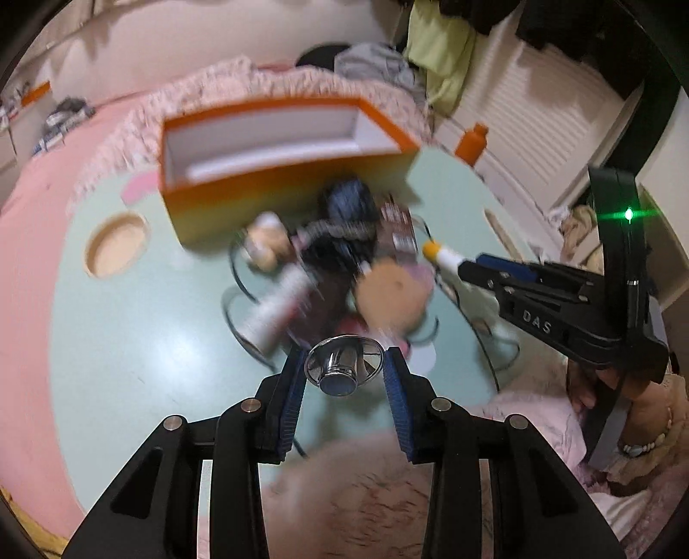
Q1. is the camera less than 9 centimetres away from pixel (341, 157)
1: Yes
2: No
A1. 2: No

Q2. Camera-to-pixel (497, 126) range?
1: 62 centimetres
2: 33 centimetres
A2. 1: 62 centimetres

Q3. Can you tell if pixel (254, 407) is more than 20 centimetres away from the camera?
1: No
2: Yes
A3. 1: No

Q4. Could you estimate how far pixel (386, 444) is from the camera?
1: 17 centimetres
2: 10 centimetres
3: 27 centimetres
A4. 1: 17 centimetres

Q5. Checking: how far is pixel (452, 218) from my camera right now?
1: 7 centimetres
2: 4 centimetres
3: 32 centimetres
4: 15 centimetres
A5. 3: 32 centimetres

